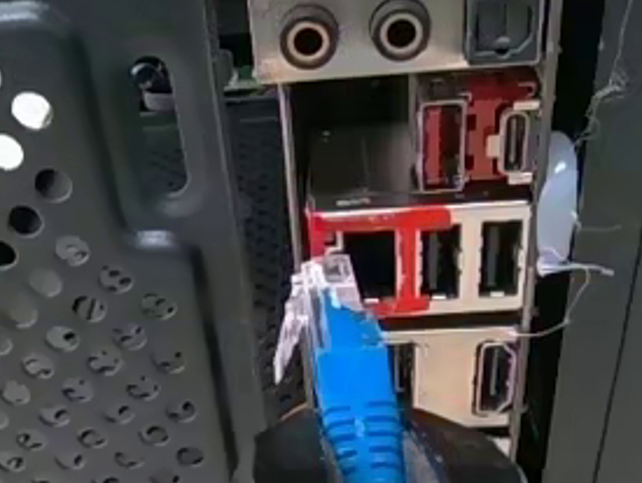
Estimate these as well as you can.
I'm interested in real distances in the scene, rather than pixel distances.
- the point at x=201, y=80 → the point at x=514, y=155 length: 4.4 cm
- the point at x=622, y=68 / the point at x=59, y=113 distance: 7.3 cm
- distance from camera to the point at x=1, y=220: 12.9 cm
